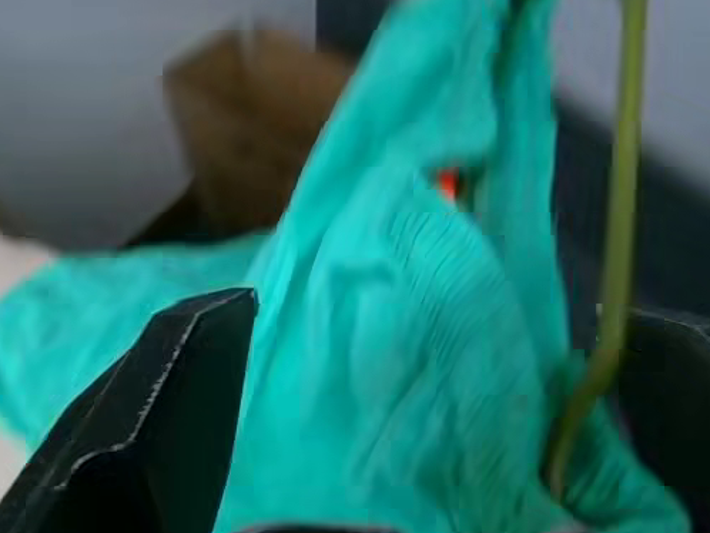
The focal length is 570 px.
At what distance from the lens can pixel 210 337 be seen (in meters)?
0.081

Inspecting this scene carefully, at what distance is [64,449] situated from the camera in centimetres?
6.2

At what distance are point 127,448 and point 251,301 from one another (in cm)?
4.5

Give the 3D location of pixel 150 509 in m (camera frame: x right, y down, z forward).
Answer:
(-0.023, 0.027, 0.064)

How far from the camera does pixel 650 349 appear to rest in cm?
8.4

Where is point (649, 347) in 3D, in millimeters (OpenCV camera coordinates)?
(46, 12, 84)

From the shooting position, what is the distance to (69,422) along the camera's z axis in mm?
65

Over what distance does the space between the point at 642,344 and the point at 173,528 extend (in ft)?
0.237

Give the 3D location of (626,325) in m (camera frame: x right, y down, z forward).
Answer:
(0.045, 0.010, 0.089)

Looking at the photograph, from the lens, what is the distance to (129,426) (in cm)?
6.3

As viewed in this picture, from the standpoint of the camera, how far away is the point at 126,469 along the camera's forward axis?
0.061m

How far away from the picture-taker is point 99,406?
0.066 meters

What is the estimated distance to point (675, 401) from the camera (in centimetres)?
7.9

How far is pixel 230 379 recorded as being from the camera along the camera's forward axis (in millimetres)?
89

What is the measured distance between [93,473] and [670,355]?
3.05 inches
